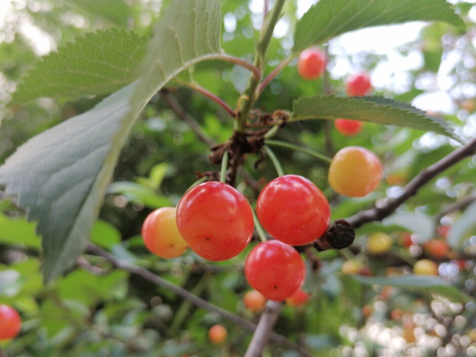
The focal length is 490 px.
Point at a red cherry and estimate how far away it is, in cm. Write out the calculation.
Pixel: (215, 220)
Edges: (190, 189), (239, 252)
Size in the image = √((239 - 190)² + (252 - 189)²) = 80 px
Real size ≈ 1.8 cm
Depth = focal length · real size / size in the image = 490 · 1.8 / 80 = 11.0 cm
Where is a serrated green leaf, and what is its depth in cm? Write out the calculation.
Pixel: (369, 112)
Edges: (294, 102), (456, 136)
Size in the image = √((456 - 294)² + (136 - 102)²) = 166 px
Real size ≈ 4.0 cm
Depth = focal length · real size / size in the image = 490 · 4.0 / 166 = 11.8 cm
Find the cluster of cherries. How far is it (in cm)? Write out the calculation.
Pixel: (275, 213)
Edges: (151, 251), (379, 181)
Size in the image = √((379 - 151)² + (251 - 181)²) = 239 px
Real size ≈ 5.7 cm
Depth = focal length · real size / size in the image = 490 · 5.7 / 239 = 11.7 cm
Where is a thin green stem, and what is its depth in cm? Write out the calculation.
Pixel: (298, 149)
Edges: (265, 140), (332, 159)
Size in the image = √((332 - 265)² + (159 - 140)²) = 70 px
Real size ≈ 2.1 cm
Depth = focal length · real size / size in the image = 490 · 2.1 / 70 = 14.7 cm
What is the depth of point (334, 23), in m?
0.128
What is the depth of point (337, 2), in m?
0.124
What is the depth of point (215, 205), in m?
0.111
